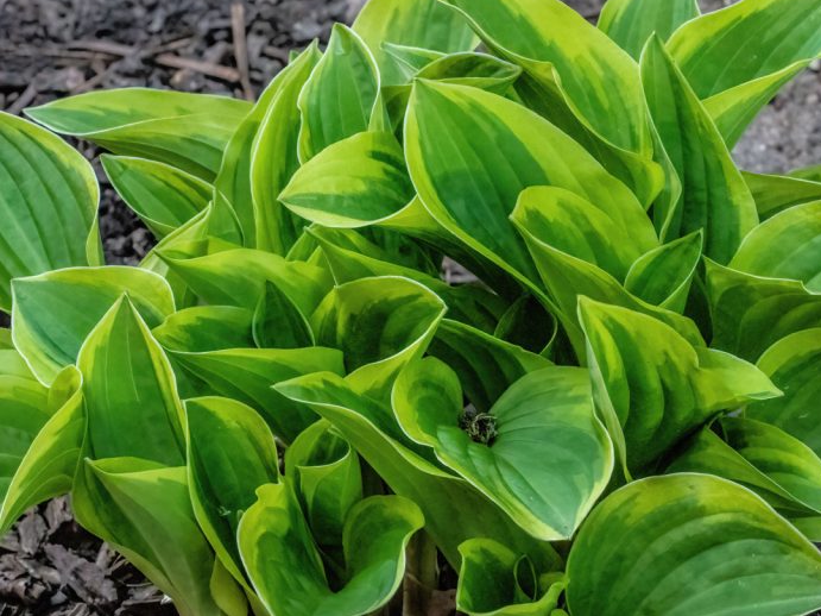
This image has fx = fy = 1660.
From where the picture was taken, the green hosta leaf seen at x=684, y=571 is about 62.6 cm away.
